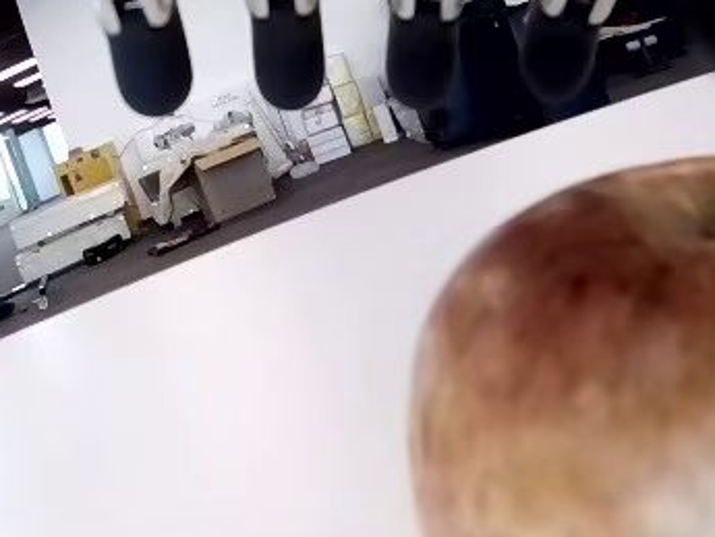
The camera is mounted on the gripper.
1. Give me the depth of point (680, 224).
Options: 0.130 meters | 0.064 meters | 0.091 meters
0.091 meters
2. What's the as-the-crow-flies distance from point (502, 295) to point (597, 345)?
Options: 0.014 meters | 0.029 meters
0.014 meters
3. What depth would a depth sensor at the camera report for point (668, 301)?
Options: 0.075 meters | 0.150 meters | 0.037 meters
0.075 meters
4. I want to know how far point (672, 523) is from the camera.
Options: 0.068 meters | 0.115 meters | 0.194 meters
0.068 meters
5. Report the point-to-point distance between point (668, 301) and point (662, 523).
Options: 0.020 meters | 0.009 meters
0.020 meters
